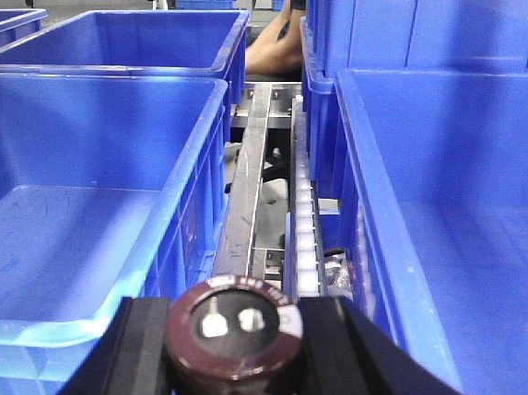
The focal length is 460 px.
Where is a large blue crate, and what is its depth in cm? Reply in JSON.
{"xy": [179, 43], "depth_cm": 95.2}
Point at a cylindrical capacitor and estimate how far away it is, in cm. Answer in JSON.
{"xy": [234, 327], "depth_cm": 9.7}
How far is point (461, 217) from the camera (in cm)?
58.0
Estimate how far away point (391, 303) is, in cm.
22.3
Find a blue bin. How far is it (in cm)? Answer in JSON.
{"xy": [432, 229], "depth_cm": 56.2}
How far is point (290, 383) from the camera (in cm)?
9.5
